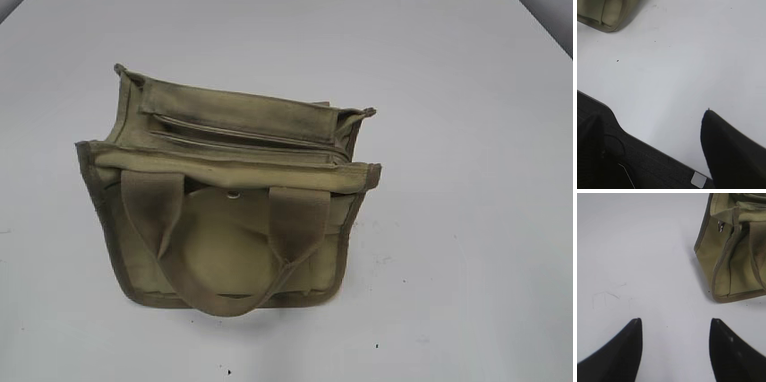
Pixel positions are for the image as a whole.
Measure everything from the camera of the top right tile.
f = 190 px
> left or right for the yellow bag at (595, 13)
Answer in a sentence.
Relative to my fingers, the yellow bag at (595, 13) is on my left.
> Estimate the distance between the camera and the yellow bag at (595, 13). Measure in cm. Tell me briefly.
The yellow bag at (595, 13) sits 34.3 centimeters from the camera.
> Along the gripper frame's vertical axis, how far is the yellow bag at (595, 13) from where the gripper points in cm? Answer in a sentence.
In gripper coordinates, the vertical delta from the gripper's pointing axis to the yellow bag at (595, 13) is 5.0 centimeters up.
